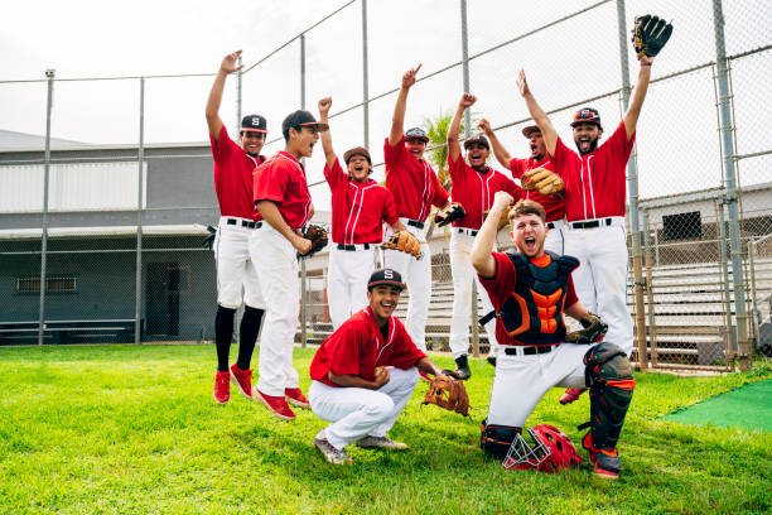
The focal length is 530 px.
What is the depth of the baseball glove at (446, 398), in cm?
360.2
